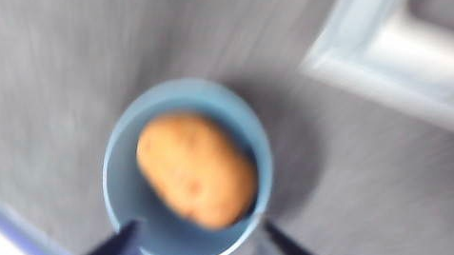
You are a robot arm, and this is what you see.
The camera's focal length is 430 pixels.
(1) Would the potato at (199, 173) remain out ahead of the end effector after it moves 68 millimetres forward?
Solution: yes
(2) Looking at the image, how far left or right of the fingertips is the potato at (199, 173)? Roughly is fine. Don't use digits.
Solution: left two millimetres
